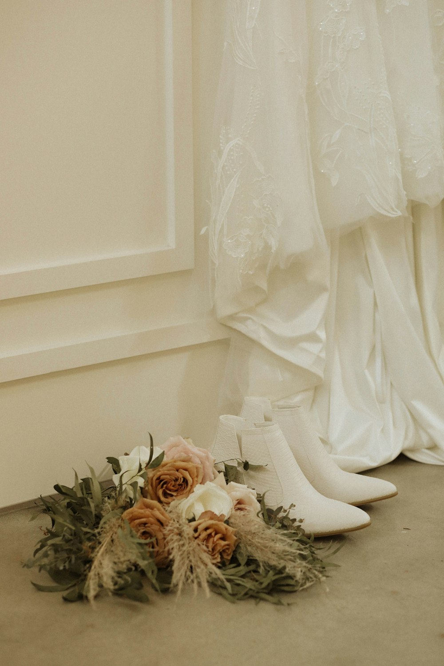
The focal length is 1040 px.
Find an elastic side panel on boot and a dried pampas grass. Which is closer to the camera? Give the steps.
Elastic side panel on boot: at (264, 473), depth ≈ 155.9 cm
Dried pampas grass: at (277, 549), depth ≈ 140.5 cm
Compare the depths: 140.5 < 155.9
Closer to the camera: dried pampas grass
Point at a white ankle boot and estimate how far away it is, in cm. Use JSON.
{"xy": [283, 476], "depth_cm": 154.6}
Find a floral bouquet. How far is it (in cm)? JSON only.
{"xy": [170, 531], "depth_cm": 141.5}
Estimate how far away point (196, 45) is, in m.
1.751
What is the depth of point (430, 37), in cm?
178.4
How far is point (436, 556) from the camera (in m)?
1.513
